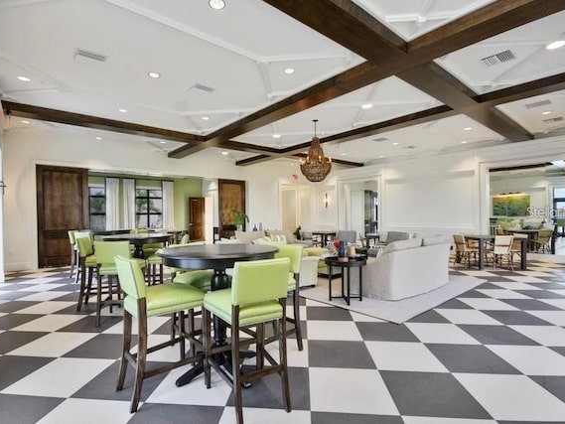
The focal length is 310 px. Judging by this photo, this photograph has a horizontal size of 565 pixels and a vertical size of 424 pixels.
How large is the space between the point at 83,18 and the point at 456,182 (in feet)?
31.3

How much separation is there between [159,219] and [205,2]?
984cm

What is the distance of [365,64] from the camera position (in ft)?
11.9

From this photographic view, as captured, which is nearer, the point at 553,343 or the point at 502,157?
the point at 553,343

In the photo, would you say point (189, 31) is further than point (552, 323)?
No

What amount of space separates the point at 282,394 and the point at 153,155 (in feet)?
26.0

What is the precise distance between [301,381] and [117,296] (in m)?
3.55

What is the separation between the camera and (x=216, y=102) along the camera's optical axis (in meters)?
5.07

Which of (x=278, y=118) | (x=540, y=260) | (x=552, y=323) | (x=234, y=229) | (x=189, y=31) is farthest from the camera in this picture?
(x=234, y=229)

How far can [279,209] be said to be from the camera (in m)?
11.7

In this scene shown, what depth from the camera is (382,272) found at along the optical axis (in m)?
4.45

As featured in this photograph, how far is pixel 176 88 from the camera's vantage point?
14.7ft

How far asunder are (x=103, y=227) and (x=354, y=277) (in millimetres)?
9117

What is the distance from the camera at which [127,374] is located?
236 cm

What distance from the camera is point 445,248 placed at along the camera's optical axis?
5313mm

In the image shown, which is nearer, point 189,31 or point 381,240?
point 189,31

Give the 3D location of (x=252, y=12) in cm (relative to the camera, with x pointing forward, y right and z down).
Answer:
(273, -27, -178)

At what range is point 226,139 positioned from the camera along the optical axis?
6.86 meters

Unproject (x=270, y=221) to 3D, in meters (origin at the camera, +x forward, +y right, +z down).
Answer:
(11.41, -0.46, 0.37)

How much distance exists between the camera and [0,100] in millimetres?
4539

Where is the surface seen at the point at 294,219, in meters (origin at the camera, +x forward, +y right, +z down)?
(13.62, 0.51, 0.35)

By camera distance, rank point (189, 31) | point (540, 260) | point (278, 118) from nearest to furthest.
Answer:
point (189, 31) → point (278, 118) → point (540, 260)

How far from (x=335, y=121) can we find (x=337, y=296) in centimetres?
350
